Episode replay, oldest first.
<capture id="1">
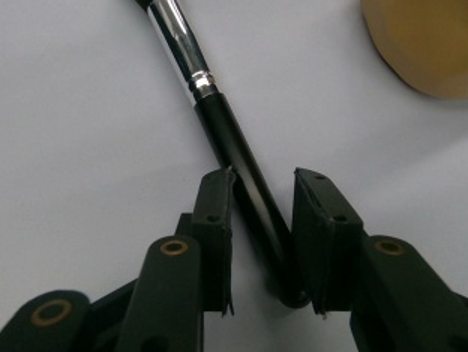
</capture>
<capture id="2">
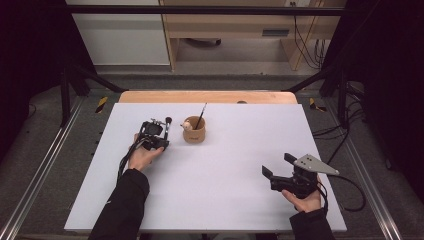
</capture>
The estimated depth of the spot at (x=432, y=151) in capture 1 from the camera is 4.6 in.
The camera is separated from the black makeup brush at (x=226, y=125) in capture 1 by 4.3 in.
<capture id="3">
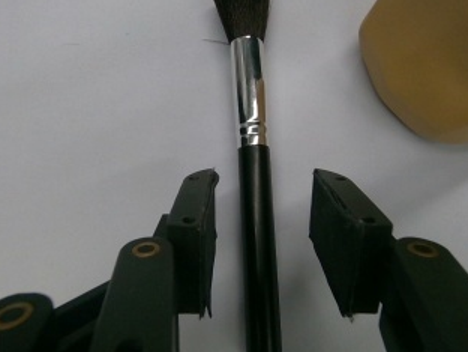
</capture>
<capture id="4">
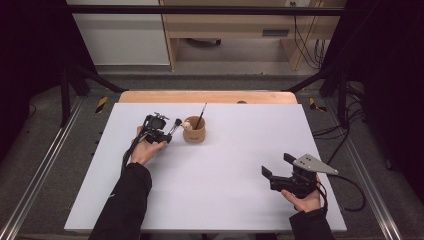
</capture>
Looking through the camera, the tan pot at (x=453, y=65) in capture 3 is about 3.7 in away.
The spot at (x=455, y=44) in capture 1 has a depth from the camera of 3.9 in.
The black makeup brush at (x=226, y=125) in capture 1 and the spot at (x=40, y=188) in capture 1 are 2.8 in apart.
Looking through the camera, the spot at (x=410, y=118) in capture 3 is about 4.6 in away.
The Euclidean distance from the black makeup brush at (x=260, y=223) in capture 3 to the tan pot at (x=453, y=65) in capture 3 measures 2.8 in.
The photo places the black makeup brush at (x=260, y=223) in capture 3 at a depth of 3.8 in.
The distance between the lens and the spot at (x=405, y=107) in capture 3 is 4.5 in.
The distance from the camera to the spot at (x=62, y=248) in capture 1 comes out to 4.3 in.
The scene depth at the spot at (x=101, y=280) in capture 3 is 4.7 in.
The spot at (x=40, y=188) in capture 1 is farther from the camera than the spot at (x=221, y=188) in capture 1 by 1.2 in.
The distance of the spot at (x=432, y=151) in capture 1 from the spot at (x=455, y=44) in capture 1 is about 1.4 in.
